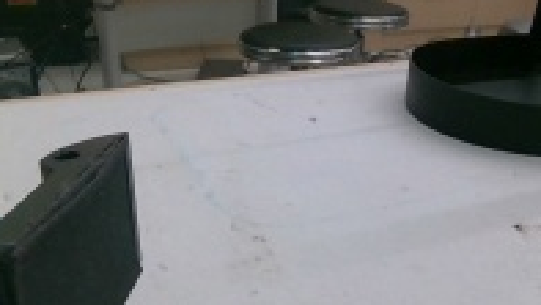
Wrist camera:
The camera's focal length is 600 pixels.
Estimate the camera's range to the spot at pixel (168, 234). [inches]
About 10.3 inches.
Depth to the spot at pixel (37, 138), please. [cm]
About 36.1 centimeters.
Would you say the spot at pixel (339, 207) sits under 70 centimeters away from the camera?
Yes.
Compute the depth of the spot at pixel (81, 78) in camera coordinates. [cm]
About 224.8 centimeters.
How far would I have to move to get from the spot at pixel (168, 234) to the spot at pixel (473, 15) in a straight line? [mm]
About 2824 millimeters.
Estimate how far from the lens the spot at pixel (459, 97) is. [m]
About 0.353 meters.
